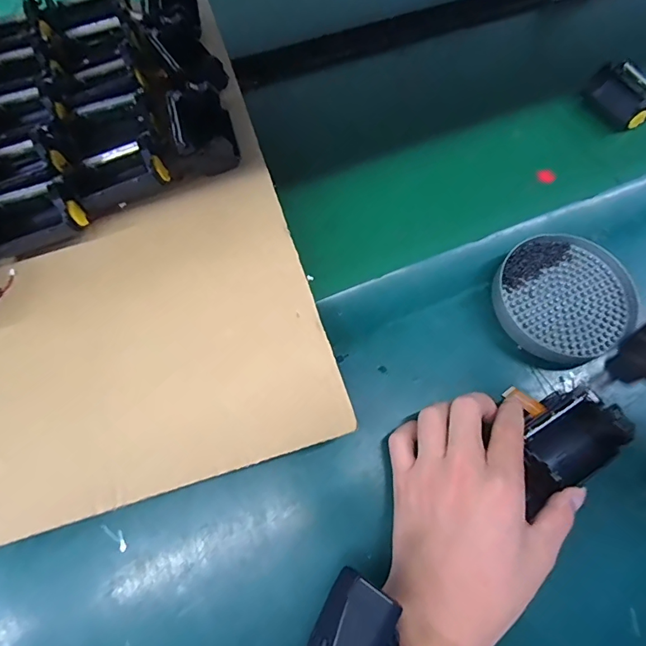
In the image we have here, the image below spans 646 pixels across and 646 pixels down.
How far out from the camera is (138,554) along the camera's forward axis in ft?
0.978

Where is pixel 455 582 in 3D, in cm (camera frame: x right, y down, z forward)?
(7.6, 14.8, 24.3)

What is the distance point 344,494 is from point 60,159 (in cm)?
34.4

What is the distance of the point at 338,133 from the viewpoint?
469 mm

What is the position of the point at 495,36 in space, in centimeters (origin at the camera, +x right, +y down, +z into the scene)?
(22.9, -38.2, 56.5)

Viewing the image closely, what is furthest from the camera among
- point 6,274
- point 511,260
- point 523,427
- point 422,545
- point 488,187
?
point 488,187

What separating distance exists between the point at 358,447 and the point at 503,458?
0.343ft

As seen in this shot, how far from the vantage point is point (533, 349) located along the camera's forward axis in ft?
1.159

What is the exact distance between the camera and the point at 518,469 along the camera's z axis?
26.9cm

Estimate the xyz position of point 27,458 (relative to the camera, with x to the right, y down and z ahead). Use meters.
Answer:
(-0.188, 0.086, 0.270)

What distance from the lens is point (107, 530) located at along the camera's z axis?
0.989 ft

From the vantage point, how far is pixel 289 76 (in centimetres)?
49.1

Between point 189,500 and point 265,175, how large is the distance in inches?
10.65

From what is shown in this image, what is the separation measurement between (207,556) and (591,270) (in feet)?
1.281

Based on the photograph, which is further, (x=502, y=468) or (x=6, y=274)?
(x=6, y=274)

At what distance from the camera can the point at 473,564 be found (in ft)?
0.804

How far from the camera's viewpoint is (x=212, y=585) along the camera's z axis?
0.293 m

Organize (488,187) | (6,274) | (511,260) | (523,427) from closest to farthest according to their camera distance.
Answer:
(523,427) → (6,274) → (511,260) → (488,187)

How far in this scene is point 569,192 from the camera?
0.441 m

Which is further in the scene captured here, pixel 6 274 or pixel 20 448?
pixel 6 274

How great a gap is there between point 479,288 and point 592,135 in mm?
250

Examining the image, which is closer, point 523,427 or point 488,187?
point 523,427

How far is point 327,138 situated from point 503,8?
1.070 feet
